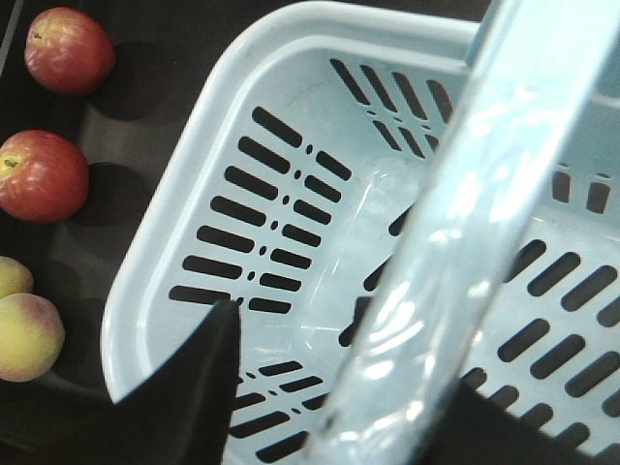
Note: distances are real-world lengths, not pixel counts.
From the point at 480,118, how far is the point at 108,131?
51.7 cm

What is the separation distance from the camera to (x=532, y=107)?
76mm

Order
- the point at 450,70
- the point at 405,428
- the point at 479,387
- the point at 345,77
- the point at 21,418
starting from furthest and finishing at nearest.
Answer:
the point at 21,418, the point at 479,387, the point at 345,77, the point at 450,70, the point at 405,428

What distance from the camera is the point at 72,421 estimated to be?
42.7 cm

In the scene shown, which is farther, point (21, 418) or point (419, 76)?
point (21, 418)

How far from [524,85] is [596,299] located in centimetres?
23.1

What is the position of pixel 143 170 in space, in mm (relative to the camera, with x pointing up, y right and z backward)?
(42, -155, -481)

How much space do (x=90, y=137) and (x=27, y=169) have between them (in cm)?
10.2

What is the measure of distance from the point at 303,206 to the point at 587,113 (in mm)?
163

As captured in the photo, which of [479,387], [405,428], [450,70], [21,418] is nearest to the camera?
[405,428]

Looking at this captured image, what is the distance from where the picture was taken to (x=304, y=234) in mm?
306

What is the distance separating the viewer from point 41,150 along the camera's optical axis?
462 mm

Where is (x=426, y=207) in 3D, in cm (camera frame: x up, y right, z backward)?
(0.1, 2.1, -8.0)

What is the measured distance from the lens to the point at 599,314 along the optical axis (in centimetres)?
25.8

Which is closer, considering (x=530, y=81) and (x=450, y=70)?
(x=530, y=81)

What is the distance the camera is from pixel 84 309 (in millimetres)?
470

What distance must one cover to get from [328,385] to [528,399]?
114 mm

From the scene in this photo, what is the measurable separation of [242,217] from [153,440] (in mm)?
192

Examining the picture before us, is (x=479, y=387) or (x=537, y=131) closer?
(x=537, y=131)

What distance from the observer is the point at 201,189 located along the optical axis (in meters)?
0.229

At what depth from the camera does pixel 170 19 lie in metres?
0.530

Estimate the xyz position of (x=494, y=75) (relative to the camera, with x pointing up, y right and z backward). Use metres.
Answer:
(0.022, 0.032, -0.078)

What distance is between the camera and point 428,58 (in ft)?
0.613
